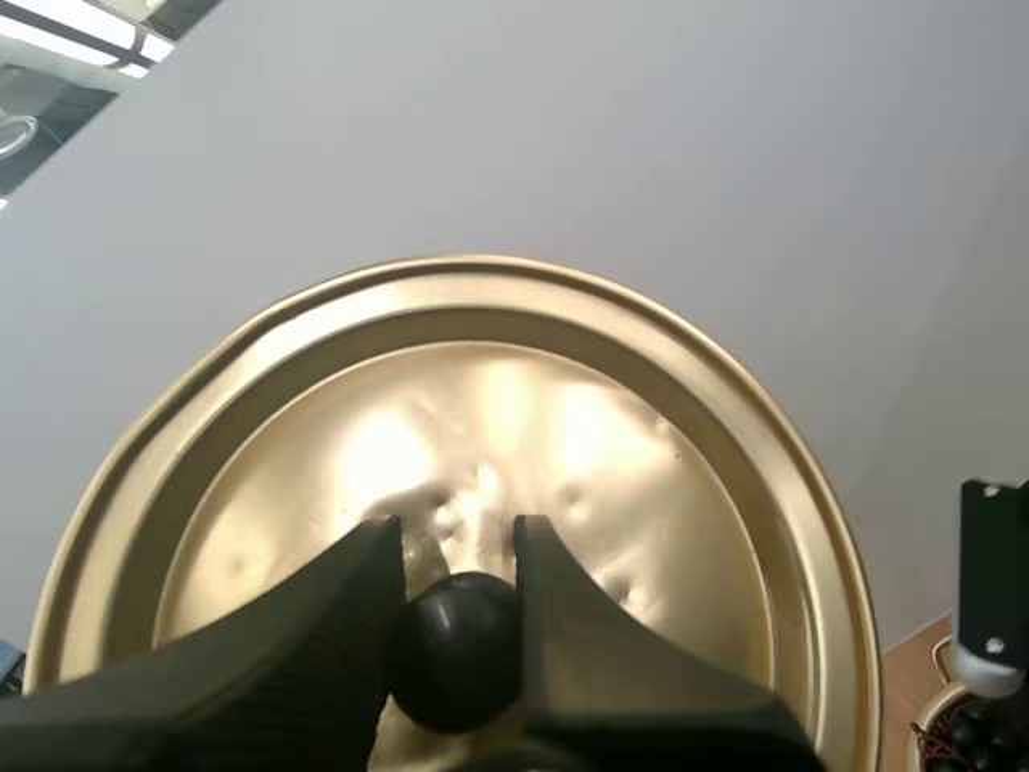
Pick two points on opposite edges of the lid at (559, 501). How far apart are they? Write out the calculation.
Physical size ≈ 15.9 cm
Endpoints: (110, 455), (847, 531)
Apparent size = sqrt((847 - 110)^2 + (531 - 455)^2) = 741 px
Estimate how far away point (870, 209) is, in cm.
46.6
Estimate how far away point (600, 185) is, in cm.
43.7
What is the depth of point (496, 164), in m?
0.424
